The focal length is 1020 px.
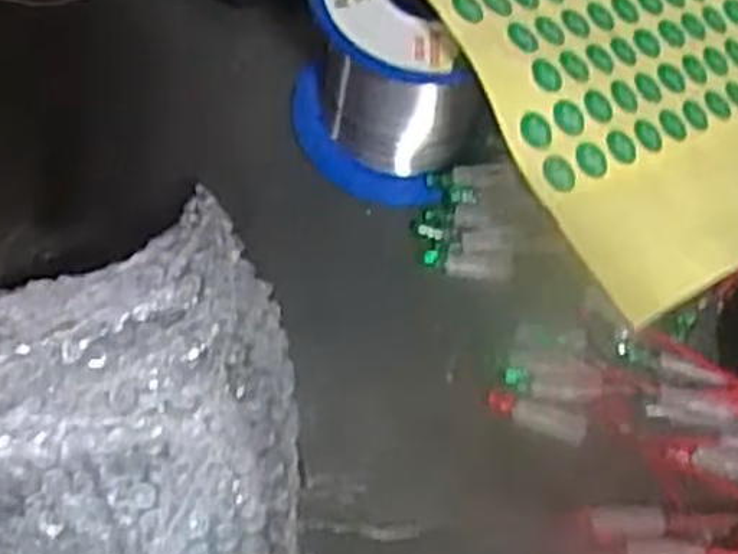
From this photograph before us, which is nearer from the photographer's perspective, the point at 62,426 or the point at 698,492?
the point at 62,426

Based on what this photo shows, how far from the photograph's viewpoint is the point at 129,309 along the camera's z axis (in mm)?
244

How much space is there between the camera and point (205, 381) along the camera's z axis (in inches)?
9.66

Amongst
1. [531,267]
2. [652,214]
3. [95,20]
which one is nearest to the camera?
[652,214]

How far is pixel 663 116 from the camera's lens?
284 millimetres

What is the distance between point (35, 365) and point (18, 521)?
0.036 m

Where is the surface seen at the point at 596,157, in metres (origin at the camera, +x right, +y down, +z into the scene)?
(0.057, -0.030, 0.262)

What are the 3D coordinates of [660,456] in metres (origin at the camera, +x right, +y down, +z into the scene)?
(0.077, 0.047, 0.284)

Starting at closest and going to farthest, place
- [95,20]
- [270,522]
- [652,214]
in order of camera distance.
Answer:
1. [270,522]
2. [652,214]
3. [95,20]

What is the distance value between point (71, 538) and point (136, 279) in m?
0.062

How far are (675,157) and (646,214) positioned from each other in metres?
0.023

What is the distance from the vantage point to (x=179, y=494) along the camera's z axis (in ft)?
0.793

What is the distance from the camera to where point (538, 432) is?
28.5 cm

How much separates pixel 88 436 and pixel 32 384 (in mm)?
20

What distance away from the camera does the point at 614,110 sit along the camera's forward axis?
0.272m

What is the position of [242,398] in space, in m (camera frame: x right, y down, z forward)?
(-0.030, 0.029, 0.243)

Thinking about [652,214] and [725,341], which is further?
[725,341]

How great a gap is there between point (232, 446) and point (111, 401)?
0.032 m

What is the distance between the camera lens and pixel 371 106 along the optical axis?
29.9 cm

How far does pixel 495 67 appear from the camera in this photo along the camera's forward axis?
255 mm

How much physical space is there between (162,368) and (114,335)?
0.046 feet

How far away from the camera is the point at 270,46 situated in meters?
0.340

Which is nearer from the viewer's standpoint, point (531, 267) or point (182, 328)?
point (182, 328)
